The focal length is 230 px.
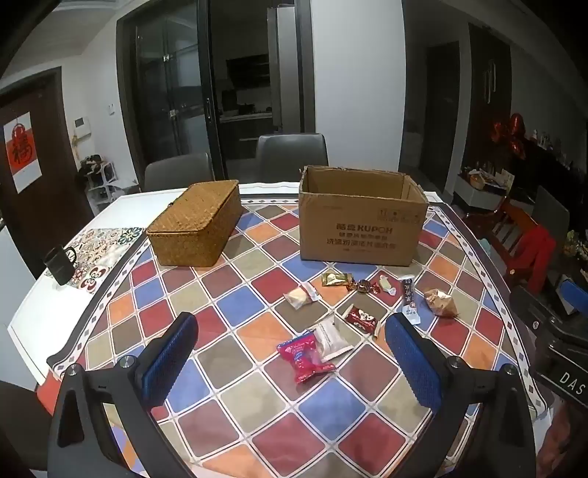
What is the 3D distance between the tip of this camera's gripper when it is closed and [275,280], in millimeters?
296

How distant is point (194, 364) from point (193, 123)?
5.745 ft

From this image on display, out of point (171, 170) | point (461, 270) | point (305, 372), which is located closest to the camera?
point (305, 372)

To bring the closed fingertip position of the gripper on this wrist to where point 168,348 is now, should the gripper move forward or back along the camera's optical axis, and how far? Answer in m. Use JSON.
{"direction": "back", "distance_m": 0.054}

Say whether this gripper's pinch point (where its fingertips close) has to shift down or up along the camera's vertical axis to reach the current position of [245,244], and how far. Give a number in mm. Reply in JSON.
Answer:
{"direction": "up", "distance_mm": 49}

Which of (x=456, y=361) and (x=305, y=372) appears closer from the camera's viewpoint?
(x=456, y=361)

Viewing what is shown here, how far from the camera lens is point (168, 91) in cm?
125.0

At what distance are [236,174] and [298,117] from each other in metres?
1.76

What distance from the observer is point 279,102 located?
1.43 meters

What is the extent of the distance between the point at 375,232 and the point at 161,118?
1.91 meters

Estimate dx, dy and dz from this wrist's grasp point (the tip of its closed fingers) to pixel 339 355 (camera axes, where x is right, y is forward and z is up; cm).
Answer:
(6.8, 16.0, -11.3)

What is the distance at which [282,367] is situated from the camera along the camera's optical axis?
289 mm

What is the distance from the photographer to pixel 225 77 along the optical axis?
2.74 meters

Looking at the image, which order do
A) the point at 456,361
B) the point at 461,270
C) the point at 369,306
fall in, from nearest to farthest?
the point at 456,361 → the point at 369,306 → the point at 461,270

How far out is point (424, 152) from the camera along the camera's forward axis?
2.89 m

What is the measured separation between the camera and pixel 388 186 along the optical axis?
0.47m

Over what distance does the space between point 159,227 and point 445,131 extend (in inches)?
130.11

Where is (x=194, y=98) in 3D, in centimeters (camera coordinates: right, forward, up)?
(-72.9, 131.5, 114.6)

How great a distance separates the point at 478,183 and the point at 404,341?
2.50 metres

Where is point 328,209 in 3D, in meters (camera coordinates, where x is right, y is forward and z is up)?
(0.063, 0.375, 0.070)

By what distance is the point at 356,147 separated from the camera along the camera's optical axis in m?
1.37

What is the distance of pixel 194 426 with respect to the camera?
0.695ft

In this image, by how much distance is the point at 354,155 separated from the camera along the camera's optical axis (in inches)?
55.32

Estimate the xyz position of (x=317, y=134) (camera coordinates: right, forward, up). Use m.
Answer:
(0.140, 1.101, 0.621)

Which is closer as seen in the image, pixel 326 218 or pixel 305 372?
pixel 305 372

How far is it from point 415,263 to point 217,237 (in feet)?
1.43
